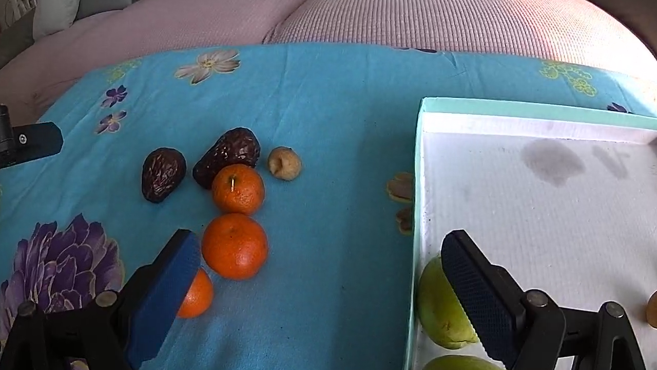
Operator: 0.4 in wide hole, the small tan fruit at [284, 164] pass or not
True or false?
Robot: False.
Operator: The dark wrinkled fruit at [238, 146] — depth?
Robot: Approx. 8.7 in.
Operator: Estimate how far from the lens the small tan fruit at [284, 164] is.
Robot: Approx. 8.5 in.
